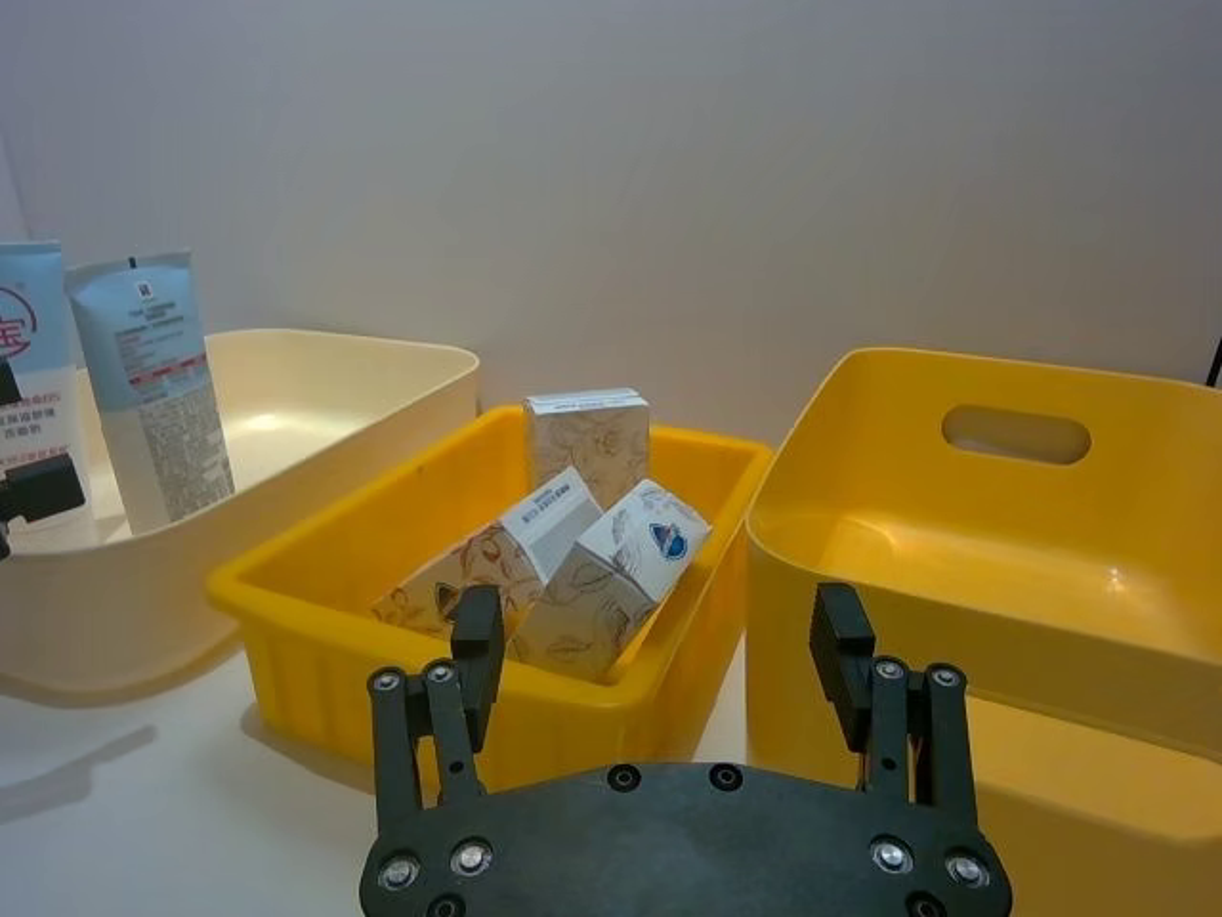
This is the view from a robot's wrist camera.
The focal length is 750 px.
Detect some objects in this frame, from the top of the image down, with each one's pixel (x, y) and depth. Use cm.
blue white squeeze tube: [35, 319]; 38.9 cm
blue white squeeze tube: [140, 327]; 35.6 cm
cream plastic bin: [308, 419]; 63.2 cm
yellow plastic basket: [1053, 535]; 44.6 cm
yellow plastic basket: [302, 598]; 32.4 cm

